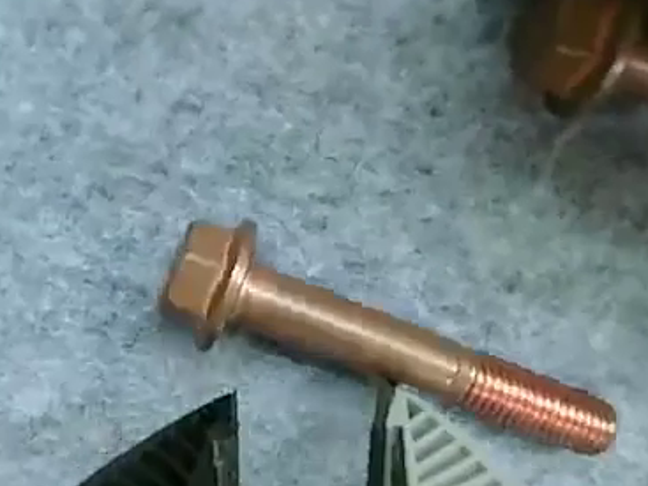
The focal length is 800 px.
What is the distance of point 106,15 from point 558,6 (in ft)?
0.189

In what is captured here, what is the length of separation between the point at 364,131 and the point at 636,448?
6.7cm

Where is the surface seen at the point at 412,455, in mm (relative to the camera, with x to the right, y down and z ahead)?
(11, 27, 101)

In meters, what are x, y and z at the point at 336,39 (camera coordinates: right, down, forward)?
(0.002, -0.027, 0.109)

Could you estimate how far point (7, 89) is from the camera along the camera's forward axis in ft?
0.348

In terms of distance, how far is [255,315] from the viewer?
11.1 centimetres

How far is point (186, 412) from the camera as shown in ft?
0.395

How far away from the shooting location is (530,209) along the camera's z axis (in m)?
0.118

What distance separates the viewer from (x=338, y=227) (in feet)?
0.379

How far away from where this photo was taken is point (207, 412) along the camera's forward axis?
115mm

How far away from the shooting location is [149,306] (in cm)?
11.6

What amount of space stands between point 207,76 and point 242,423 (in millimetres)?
52

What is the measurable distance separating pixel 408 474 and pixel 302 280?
3.3 cm

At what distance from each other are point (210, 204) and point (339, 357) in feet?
0.095

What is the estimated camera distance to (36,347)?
11.5 cm

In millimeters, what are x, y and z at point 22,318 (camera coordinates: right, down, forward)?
(-44, 11, 114)

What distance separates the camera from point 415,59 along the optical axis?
0.363 feet
